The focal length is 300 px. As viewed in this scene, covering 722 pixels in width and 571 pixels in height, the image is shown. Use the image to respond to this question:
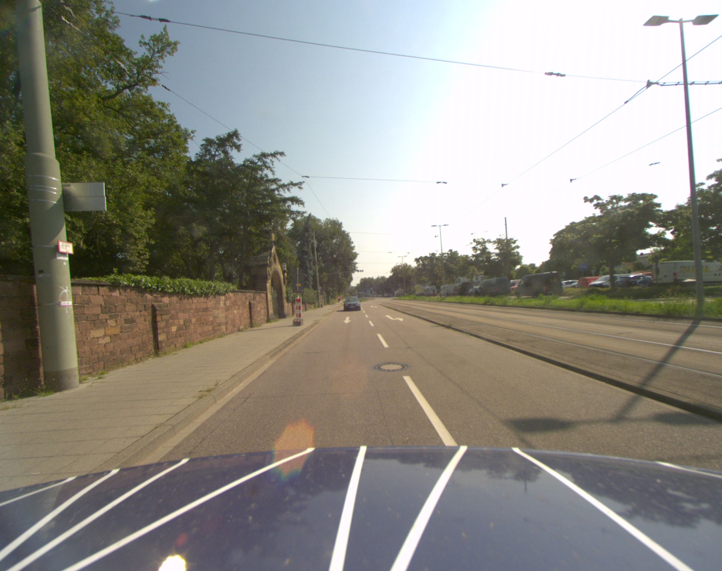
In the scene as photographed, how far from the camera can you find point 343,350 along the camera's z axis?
887 centimetres

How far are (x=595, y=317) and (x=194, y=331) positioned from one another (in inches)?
623

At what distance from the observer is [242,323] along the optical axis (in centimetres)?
1417

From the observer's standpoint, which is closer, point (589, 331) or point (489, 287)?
point (589, 331)

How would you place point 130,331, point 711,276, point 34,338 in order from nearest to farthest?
point 34,338
point 130,331
point 711,276

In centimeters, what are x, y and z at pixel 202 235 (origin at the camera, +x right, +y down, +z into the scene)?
(-845, -265, 1599)

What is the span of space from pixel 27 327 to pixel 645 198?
1347 inches

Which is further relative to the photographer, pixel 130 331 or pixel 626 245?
pixel 626 245

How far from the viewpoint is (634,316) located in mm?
11180

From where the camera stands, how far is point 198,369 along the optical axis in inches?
270

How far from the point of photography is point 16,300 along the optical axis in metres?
4.89

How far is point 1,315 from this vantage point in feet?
15.2

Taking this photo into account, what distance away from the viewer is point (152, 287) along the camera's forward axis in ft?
26.4

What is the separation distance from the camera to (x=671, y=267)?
25642 millimetres

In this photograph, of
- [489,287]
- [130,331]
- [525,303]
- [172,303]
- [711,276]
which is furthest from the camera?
[489,287]

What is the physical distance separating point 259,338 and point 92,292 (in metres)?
6.03

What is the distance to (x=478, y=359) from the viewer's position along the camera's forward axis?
703 cm

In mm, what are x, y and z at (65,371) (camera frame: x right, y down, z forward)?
(-4984, 1446, 4993)

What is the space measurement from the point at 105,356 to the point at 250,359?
2951mm

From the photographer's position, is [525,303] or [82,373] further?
[525,303]

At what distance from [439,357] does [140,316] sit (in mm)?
7652

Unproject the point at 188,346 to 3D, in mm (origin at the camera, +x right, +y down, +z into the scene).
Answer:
(-5518, 1969, 9455)

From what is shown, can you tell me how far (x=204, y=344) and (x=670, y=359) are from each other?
12630 mm
